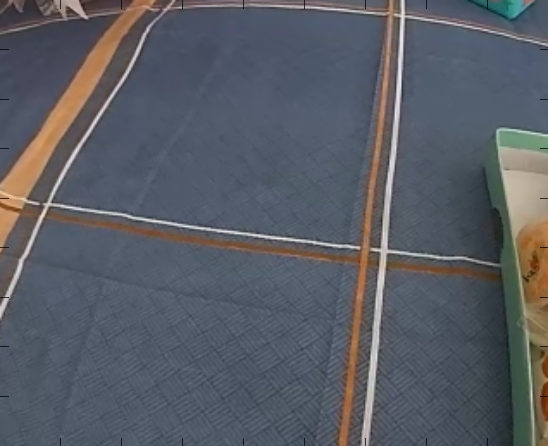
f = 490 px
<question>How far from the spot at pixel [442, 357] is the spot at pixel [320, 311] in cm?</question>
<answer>6.2 cm</answer>
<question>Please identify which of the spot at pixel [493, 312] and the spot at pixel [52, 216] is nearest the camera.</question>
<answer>the spot at pixel [493, 312]</answer>
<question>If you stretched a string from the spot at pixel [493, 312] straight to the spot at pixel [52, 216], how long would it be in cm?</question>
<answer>25.3 cm</answer>
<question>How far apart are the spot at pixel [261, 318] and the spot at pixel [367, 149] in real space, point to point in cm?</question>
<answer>12.4 cm</answer>
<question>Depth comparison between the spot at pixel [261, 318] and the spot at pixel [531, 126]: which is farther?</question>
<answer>the spot at pixel [531, 126]</answer>
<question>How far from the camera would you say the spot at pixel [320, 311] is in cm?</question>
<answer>22.8 cm</answer>
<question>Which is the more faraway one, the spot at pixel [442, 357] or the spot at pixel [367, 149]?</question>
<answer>the spot at pixel [367, 149]</answer>
